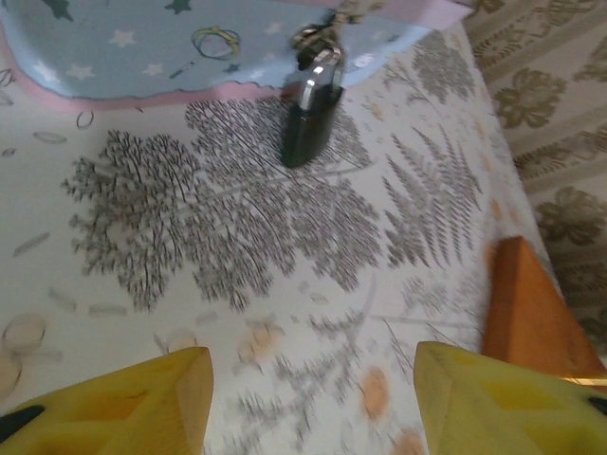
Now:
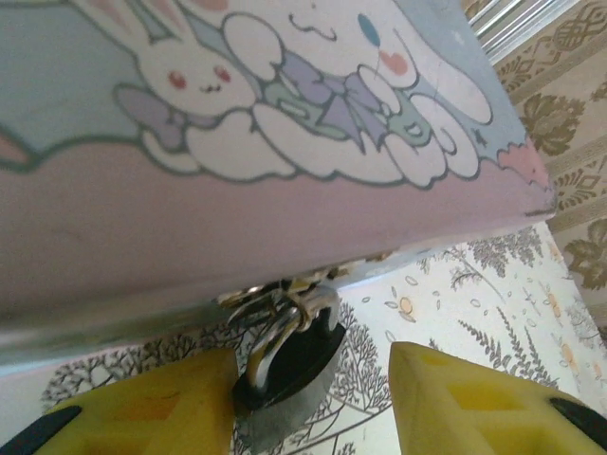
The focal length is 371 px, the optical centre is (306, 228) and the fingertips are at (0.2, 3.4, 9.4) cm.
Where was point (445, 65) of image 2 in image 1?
out of view
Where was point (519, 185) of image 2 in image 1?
out of view
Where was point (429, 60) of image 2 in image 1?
out of view
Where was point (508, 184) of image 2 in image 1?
out of view
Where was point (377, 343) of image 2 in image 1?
[359, 128]
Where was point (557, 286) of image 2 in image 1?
[483, 119]
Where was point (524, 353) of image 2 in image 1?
[456, 156]
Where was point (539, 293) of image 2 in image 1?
[469, 120]
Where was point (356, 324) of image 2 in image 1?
[344, 114]
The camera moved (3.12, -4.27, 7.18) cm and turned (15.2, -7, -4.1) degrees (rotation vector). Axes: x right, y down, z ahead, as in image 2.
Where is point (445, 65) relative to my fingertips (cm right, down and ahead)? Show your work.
Same point in image 1: out of view, so can't triangulate
Depth by eye ≈ 9.2 cm
Right of the camera = (x - centre x) · depth / focal length = (445 - 306) · 9.2 / 371 = 3.4 cm
Down from the camera = (y - centre y) · depth / focal length = (65 - 228) · 9.2 / 371 = -4.0 cm
From the fingertips = (right, down, depth) - fingertips = (3.4, -4.0, 9.2) - (0.2, 3.4, 9.4) = (3.2, -7.4, -0.2) cm
If I closed now, would that point be between the fingertips? no
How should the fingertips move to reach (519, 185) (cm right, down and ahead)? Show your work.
Same point in image 1: out of view, so can't triangulate
Depth by eye ≈ 9.0 cm
Right of the camera = (x - centre x) · depth / focal length = (519 - 306) · 9.0 / 371 = 5.2 cm
Down from the camera = (y - centre y) · depth / focal length = (185 - 228) · 9.0 / 371 = -1.0 cm
From the fingertips = (right, down, depth) - fingertips = (5.2, -1.0, 9.0) - (0.2, 3.4, 9.4) = (5.0, -4.4, -0.4) cm
If I closed now, would that point be between the fingertips? no
